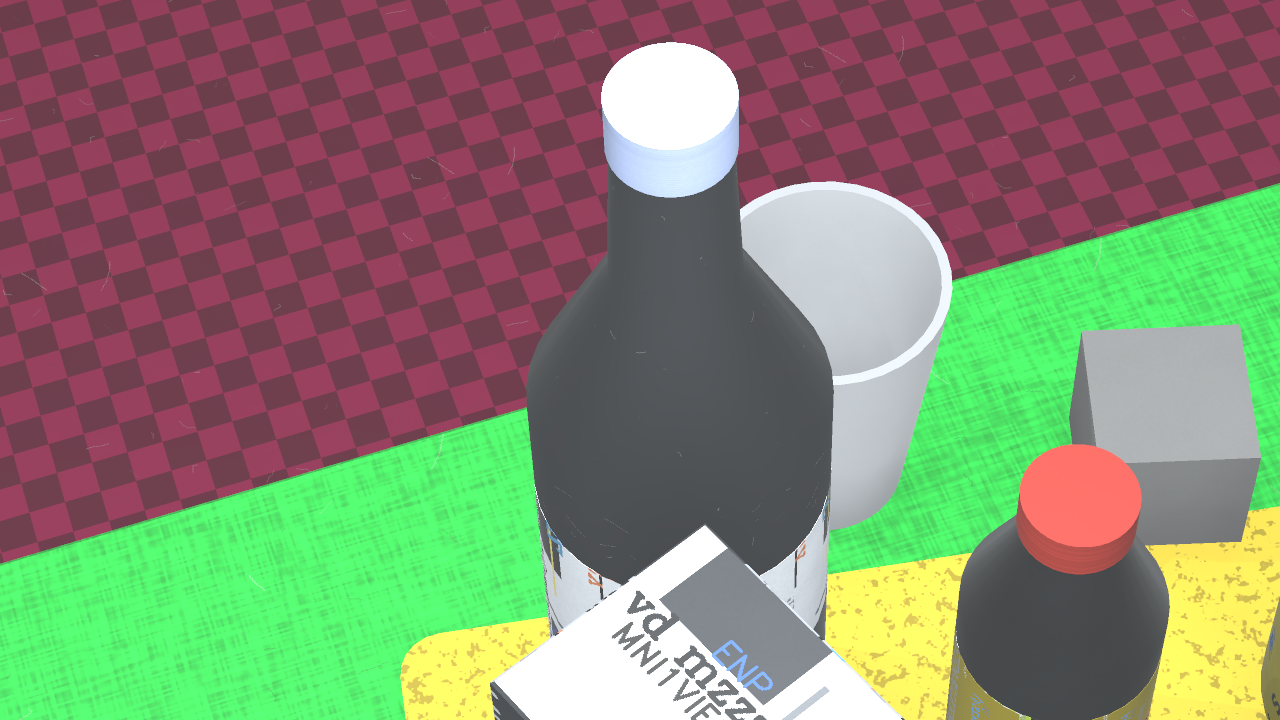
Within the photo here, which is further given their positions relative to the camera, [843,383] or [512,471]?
[512,471]

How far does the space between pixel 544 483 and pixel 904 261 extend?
0.629 feet

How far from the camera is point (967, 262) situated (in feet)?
6.940

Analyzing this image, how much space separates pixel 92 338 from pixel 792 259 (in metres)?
1.188

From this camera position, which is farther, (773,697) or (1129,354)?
(1129,354)

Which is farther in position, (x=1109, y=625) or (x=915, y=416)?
(x=915, y=416)

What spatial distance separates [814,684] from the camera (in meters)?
0.729

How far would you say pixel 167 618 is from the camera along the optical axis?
39.25 inches

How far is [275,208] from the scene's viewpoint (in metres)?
2.156

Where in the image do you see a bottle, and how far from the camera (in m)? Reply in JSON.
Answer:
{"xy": [1062, 601], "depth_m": 0.824}

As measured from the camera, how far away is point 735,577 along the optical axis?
29.32 inches

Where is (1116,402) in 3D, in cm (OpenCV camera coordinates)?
(14.1, 1.3, 97.1)

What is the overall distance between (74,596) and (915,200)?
47.56 inches

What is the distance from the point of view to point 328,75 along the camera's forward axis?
221.8 cm

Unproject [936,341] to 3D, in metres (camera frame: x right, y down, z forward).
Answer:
(0.085, -0.005, 0.939)

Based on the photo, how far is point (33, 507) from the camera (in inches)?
79.95

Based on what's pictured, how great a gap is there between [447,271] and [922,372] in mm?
1198

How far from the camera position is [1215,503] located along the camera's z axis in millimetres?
979
